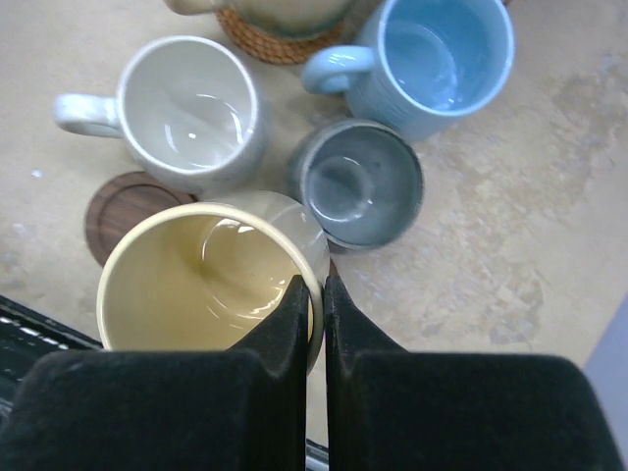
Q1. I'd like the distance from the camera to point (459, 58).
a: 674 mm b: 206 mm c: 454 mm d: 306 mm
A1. d

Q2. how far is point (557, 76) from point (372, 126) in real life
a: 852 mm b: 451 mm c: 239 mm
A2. c

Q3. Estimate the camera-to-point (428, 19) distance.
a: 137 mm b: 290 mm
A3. b

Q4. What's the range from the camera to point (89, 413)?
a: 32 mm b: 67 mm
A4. a

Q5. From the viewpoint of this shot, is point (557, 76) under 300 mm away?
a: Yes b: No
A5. b

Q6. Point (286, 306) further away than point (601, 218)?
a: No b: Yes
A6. a

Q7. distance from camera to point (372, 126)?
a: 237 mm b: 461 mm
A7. a

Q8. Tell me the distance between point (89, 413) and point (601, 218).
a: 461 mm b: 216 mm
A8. a

